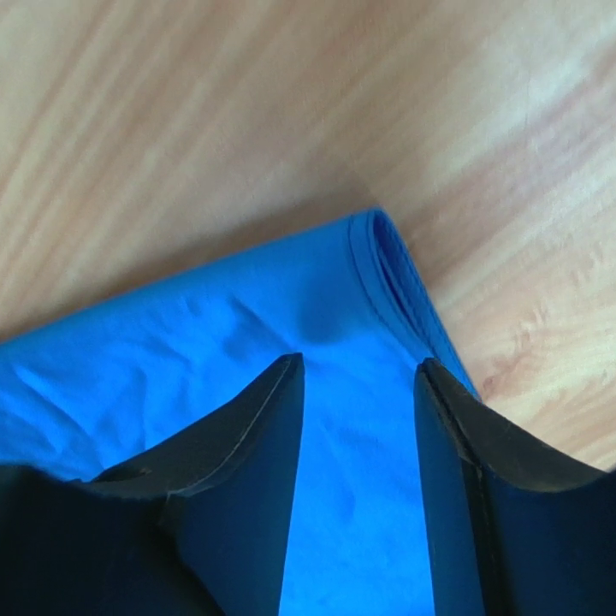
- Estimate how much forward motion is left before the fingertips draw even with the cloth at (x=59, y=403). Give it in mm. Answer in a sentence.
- The along-axis distance from the fingertips to the cloth at (x=59, y=403) works out to 17 millimeters.
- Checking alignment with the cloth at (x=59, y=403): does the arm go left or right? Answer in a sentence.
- Horizontally, the cloth at (x=59, y=403) is offset from the gripper to the left.
